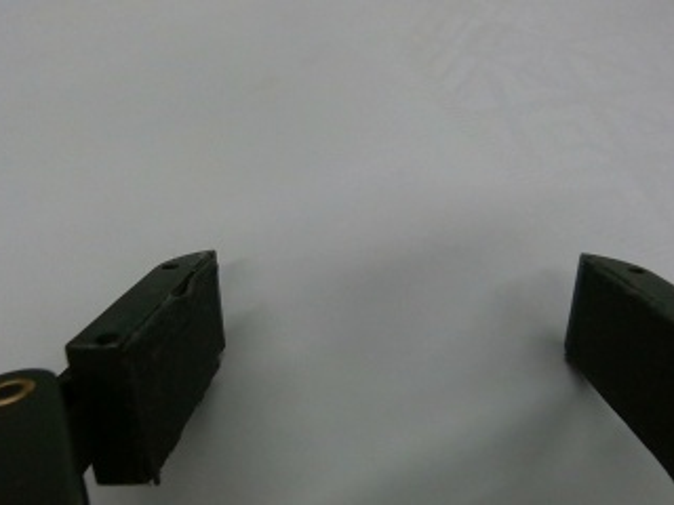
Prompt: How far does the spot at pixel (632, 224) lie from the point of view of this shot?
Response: 12.2 cm.

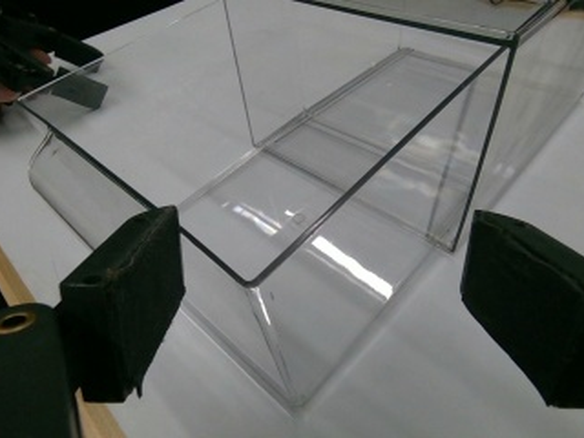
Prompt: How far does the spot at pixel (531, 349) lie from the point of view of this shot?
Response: 7.8 cm.

